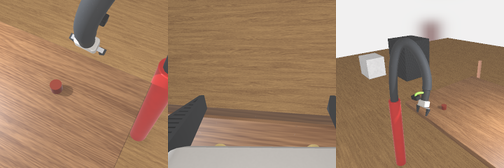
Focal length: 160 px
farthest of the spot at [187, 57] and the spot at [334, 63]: spot at [187, 57]
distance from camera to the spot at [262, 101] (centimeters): 76.1
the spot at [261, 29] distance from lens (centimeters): 72.9
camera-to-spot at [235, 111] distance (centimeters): 16.0
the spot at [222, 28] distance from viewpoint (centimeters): 77.7
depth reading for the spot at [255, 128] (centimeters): 13.7
